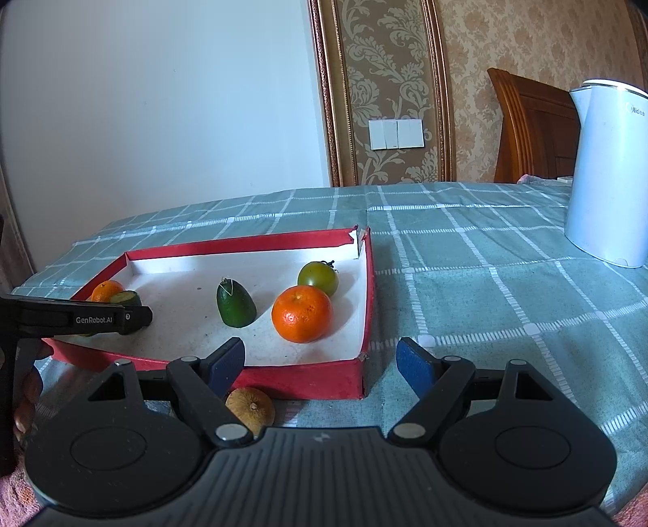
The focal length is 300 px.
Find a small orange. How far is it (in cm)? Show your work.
Location: (302, 311)
Edges: (271, 314), (332, 314)
Size in pixels = 332 - 271 = 61 px
Real size ≈ 4.4 cm
Distance from the camera = focal length × real size / size in pixels = 300 × 4.4 / 61 = 21.6 cm
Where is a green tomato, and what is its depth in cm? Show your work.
Location: (320, 275)
Edges: (302, 267), (338, 282)
Size in pixels = √((338 - 302)² + (282 - 267)²) = 39 px
Real size ≈ 3.2 cm
Distance from the camera = focal length × real size / size in pixels = 300 × 3.2 / 39 = 24.6 cm
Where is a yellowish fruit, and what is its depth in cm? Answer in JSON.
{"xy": [250, 405], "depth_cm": 14.7}
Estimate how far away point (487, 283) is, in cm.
25.9
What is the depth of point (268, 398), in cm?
15.7
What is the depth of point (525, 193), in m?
0.514
